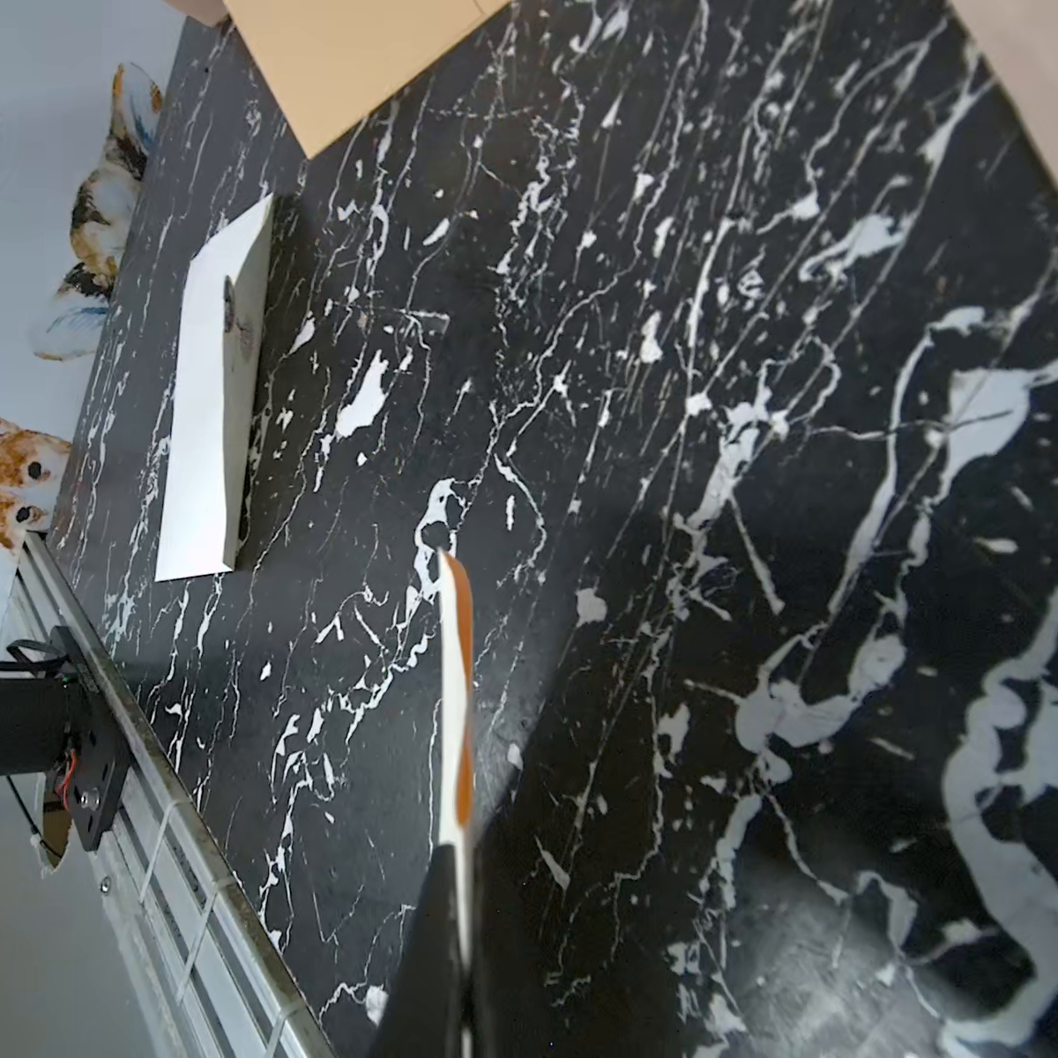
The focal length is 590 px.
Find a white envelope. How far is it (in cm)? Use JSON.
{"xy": [242, 262], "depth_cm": 32.5}
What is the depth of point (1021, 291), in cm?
12.3
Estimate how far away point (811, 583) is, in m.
0.140
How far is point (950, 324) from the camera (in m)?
0.130
